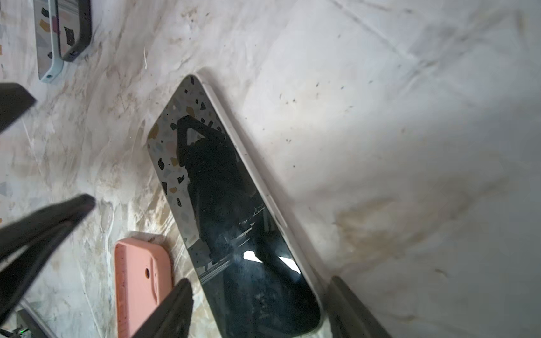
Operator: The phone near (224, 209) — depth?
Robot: 12.1 centimetres.
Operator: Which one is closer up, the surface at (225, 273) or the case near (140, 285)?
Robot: The surface at (225, 273).
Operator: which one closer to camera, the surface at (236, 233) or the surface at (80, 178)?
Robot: The surface at (236, 233).
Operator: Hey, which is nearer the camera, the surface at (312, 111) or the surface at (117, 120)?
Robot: The surface at (312, 111).
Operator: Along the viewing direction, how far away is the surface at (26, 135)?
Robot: 37.6 centimetres.
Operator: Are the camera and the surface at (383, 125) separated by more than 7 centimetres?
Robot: Yes.
